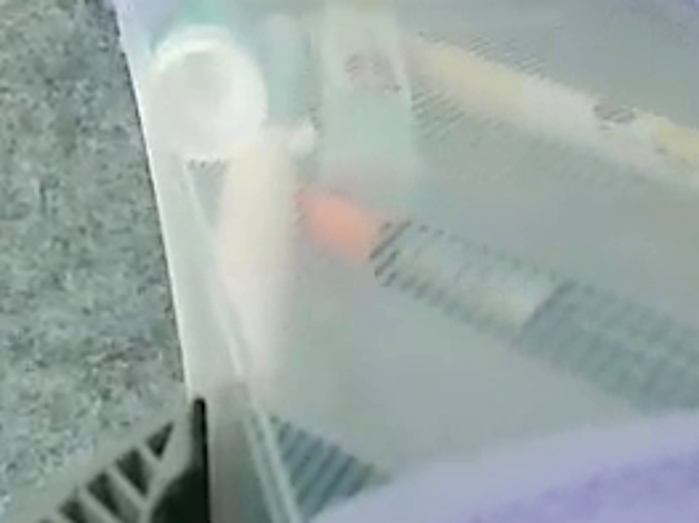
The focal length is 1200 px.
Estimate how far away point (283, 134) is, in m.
0.246
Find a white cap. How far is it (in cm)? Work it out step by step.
Pixel: (208, 96)
Edges: (163, 135), (246, 52)
Size in pixels = √((246 − 163)² + (135 − 52)²) = 117 px
Physical size ≈ 2.6 cm
Distance from the camera = focal length × physical size / size in pixels = 1200 × 2.6 / 117 = 26.7 cm
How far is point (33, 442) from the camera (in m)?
0.264
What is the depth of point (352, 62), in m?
0.252
